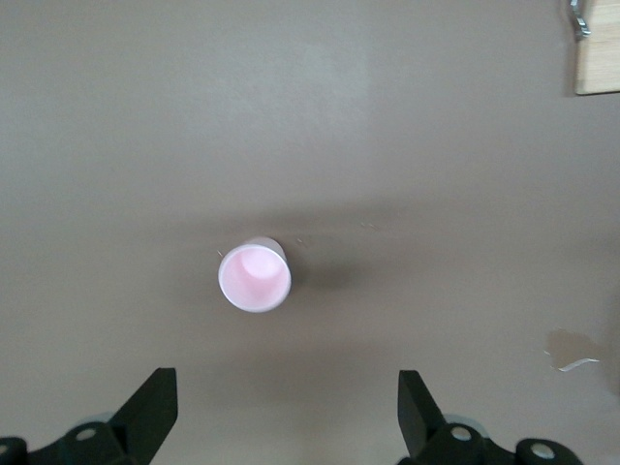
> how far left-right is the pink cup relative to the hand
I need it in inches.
left: 2.6
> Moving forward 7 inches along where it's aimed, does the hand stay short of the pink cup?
yes
